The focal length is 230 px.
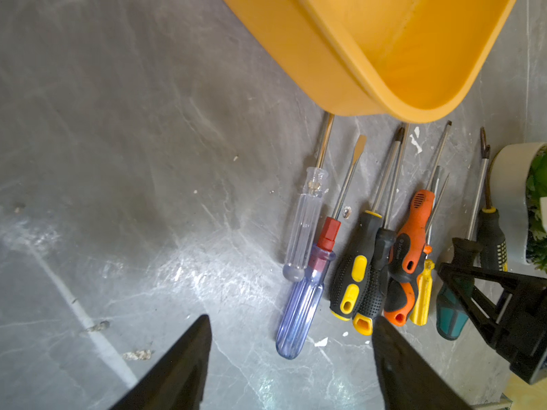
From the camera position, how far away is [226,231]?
0.491 ft

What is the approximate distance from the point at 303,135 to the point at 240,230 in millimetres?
74

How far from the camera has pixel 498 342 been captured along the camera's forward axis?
0.635 ft

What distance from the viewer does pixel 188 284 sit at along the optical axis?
0.146 meters

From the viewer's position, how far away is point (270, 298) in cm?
17.5

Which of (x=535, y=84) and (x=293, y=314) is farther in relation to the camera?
(x=535, y=84)

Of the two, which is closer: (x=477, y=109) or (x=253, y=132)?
(x=253, y=132)

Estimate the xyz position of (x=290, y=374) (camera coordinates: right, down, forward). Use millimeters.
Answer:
(15, 135, 198)

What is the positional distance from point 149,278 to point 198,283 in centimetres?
2.7

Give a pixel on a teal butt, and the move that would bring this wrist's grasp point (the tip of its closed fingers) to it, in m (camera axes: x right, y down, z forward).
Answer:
(450, 313), offset (0.194, 0.067, 0.153)

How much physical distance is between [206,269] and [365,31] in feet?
0.631

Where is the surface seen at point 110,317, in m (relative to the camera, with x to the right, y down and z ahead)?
(-0.088, 0.057, 0.132)

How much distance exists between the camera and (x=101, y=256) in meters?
0.125

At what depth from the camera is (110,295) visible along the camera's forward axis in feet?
0.427

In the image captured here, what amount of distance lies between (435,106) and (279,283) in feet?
0.470

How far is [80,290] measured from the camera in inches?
4.89

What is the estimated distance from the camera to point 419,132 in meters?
0.209

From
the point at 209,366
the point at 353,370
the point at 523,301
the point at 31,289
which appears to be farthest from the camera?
the point at 353,370
